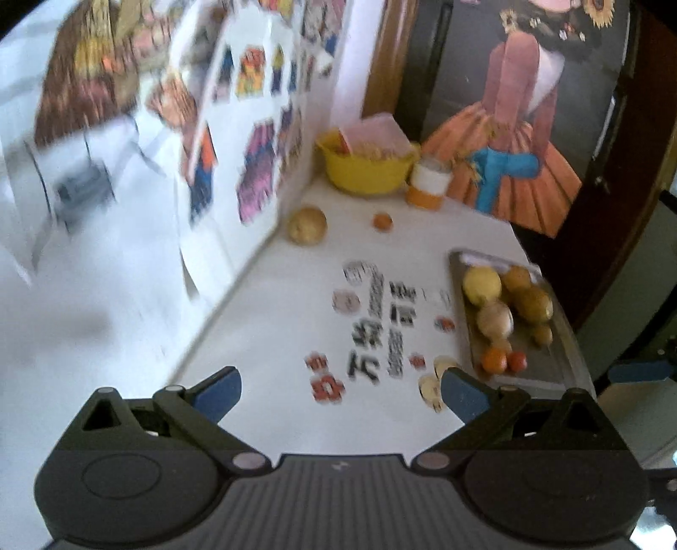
In camera coordinates, the white-and-orange container at (430, 181) has a depth of 58.1 centimetres.
Depth comparison of the white table at (275, 339) and the olive-yellow fruit at (534, 303): the farther is the olive-yellow fruit.
Comparing how far the grey tray at (546, 364) and the yellow bowl at (368, 169) are from the camera, the nearer is the grey tray.
The tiny orange fruit at (383, 221) lies at roughly 51.8 centimetres from the camera.
